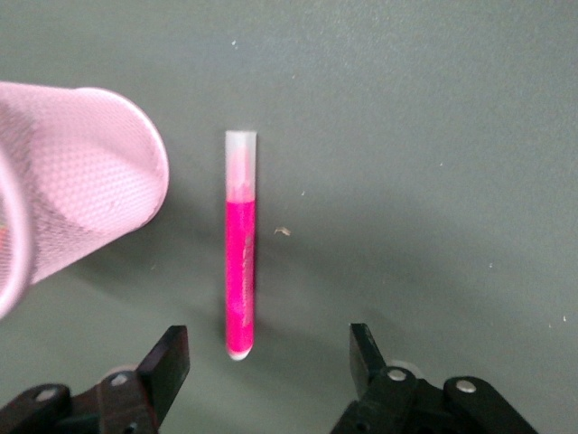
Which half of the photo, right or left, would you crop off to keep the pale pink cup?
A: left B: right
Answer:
B
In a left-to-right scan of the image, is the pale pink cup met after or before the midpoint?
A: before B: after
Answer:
A
